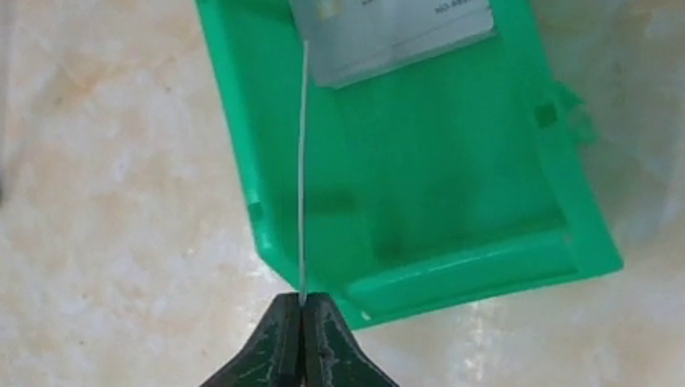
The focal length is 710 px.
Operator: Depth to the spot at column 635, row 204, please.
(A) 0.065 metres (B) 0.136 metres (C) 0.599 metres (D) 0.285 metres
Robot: D
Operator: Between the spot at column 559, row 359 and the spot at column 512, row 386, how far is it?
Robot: 0.024 metres
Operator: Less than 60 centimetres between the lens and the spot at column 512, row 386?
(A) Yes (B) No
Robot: A
